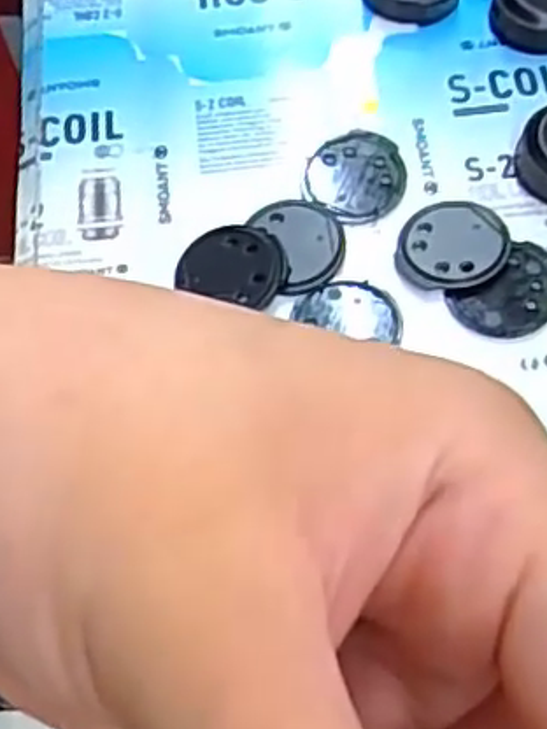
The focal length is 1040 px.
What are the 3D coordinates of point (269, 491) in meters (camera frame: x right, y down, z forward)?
(0.000, 0.012, 0.099)

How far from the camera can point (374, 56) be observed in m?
0.323

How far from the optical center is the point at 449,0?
0.321 meters

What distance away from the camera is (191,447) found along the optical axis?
0.098 m

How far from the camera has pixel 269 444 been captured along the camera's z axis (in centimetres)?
10.0

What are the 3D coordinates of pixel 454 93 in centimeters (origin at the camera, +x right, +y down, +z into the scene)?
(5.5, -8.1, 31.3)

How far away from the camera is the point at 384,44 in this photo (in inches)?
12.75

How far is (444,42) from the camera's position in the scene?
1.054 ft

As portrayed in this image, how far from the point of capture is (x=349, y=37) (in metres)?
0.327

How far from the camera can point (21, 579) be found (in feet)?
0.321

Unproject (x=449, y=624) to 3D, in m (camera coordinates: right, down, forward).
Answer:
(0.018, 0.026, 0.104)

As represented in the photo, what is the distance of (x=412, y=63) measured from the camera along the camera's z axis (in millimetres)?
321
